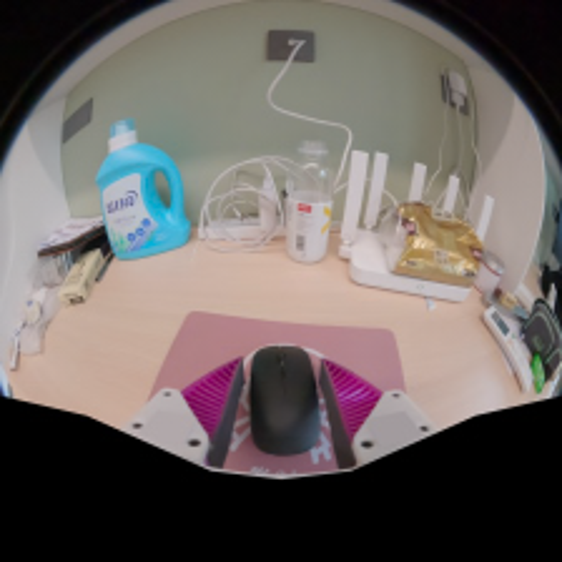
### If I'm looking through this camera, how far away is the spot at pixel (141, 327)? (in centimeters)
24.4 cm

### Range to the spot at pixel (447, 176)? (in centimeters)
34.7 cm

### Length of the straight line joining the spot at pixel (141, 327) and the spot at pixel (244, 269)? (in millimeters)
180 mm

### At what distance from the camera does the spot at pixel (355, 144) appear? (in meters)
0.343 m

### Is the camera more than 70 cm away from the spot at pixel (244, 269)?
no

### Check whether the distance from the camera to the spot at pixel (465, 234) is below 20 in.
yes

